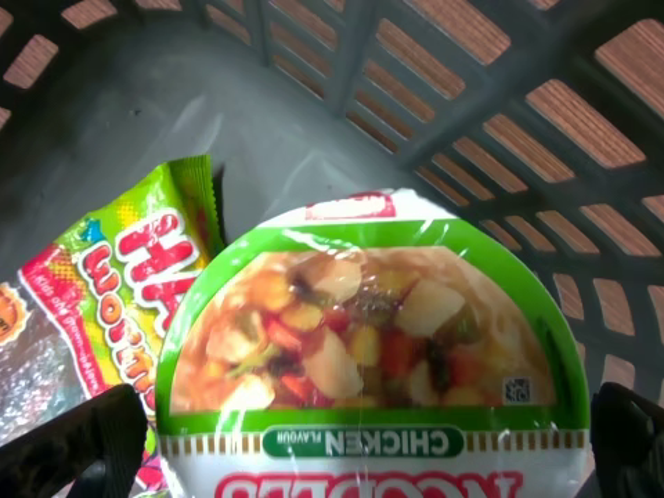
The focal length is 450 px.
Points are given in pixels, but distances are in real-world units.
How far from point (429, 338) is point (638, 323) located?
86 mm

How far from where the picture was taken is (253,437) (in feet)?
0.259

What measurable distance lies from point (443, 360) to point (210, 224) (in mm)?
133

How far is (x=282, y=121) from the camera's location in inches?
7.74

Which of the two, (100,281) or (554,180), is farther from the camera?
(100,281)

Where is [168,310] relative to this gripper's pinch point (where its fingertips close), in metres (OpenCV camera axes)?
(-0.066, -0.012, 0.072)

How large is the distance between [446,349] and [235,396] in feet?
0.126

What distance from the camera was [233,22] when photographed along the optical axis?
0.168 meters

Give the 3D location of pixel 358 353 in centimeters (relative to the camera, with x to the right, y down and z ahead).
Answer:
(0.5, 1.9, 8.0)

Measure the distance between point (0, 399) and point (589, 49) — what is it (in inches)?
8.35

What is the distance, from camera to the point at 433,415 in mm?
77

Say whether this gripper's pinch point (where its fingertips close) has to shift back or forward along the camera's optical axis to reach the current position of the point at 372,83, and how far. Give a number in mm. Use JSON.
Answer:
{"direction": "forward", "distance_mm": 40}

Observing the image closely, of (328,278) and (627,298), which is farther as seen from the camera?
(627,298)

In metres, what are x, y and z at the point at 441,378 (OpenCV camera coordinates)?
(0.020, 0.023, 0.078)

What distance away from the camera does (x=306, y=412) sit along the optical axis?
79 mm

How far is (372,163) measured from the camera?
7.60 inches

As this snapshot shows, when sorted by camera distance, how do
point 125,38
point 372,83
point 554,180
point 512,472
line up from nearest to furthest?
point 512,472 < point 554,180 < point 372,83 < point 125,38

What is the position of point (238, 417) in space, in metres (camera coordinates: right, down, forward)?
(-0.016, 0.030, 0.080)

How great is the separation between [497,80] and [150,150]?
15.7 cm

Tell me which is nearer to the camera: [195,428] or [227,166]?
[195,428]

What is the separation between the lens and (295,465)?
0.077 metres

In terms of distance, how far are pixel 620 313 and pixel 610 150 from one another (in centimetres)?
7.0

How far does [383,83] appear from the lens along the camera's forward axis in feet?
0.426

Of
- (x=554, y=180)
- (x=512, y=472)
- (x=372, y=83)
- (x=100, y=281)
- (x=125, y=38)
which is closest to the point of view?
(x=512, y=472)

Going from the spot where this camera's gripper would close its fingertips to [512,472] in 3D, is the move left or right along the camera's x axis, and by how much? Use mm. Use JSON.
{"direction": "right", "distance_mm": 24}

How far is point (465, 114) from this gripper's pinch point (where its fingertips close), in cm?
7.6

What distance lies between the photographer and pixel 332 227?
0.289ft
